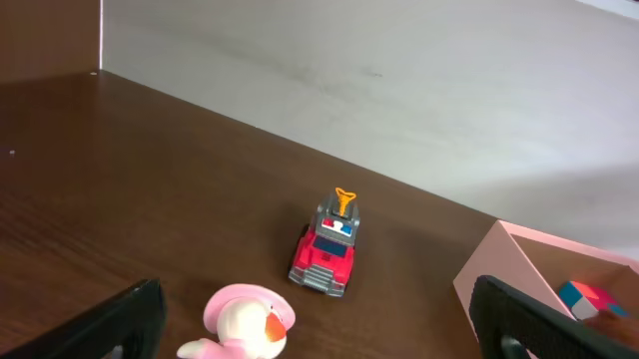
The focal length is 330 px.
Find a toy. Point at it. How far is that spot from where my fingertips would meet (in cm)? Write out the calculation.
Where the fingertips would meet: at (317, 294), depth ≈ 9.5 cm
Toy: at (320, 269), depth ≈ 30.7 cm
Forward = object depth − fingertip depth = 30.7 − 9.5 = 21.2 cm
Right of the fingertips ≈ 0.2 cm
Down from the fingertips ≈ 5.1 cm
Distance = √(forward² + right² + down²) = √(21.2² + 0.2² + 5.1²) = 21.8 cm
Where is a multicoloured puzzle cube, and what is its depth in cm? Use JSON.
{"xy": [586, 299], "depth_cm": 36.3}
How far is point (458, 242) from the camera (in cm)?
50.1
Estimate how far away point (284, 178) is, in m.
0.505
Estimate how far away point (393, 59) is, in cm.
54.5
